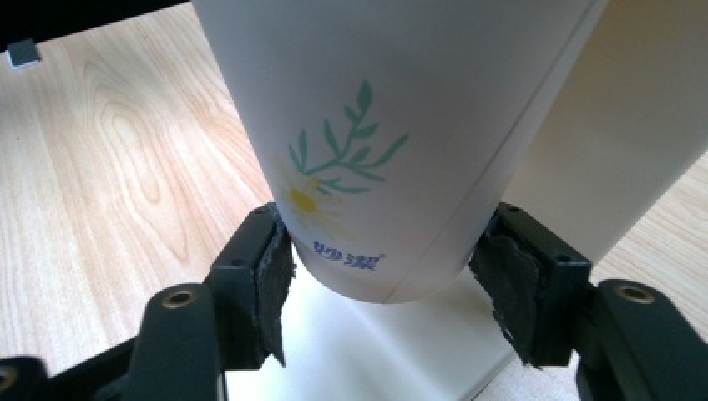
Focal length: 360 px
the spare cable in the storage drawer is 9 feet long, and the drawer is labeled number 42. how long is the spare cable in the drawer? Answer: 9 feet
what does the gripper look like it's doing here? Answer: it seems to be gripping a paper cup to pick it up or set it down.
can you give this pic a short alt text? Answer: black gripper holding a white paper cup
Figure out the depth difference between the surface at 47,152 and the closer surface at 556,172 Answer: Estimated 5.4 inches.
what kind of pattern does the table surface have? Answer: light wood grain
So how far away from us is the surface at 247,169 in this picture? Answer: 8.8 inches or so.
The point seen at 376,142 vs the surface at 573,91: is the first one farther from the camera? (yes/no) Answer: No
